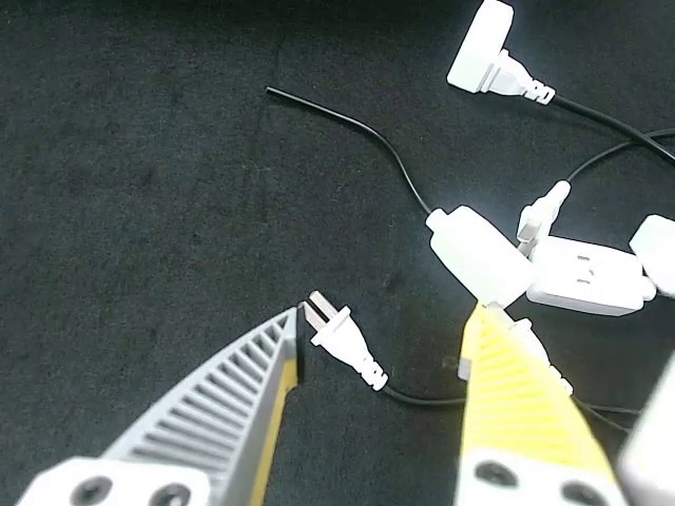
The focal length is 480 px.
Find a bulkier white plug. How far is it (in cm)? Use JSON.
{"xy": [477, 254], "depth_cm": 22.6}
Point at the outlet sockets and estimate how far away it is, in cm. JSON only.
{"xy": [586, 275], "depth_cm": 22.8}
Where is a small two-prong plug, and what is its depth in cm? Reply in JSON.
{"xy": [341, 335], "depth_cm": 22.3}
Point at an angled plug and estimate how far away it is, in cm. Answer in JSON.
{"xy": [494, 58], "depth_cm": 26.9}
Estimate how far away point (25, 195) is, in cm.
25.6
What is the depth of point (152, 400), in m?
0.220
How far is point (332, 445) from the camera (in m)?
0.215
